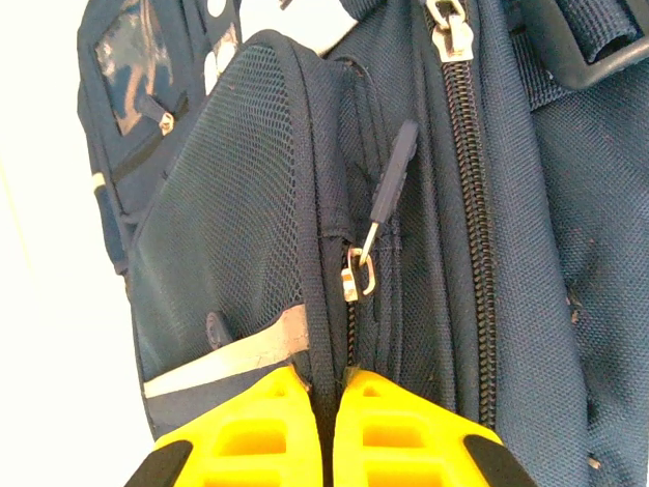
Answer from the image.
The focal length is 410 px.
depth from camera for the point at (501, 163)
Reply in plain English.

Roughly 105 mm.

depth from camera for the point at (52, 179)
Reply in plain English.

Roughly 407 mm.

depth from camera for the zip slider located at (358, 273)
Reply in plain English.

Roughly 94 mm.

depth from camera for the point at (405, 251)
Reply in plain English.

Roughly 110 mm.

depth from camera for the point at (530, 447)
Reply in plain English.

Roughly 100 mm.

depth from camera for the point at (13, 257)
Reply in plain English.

Roughly 435 mm.

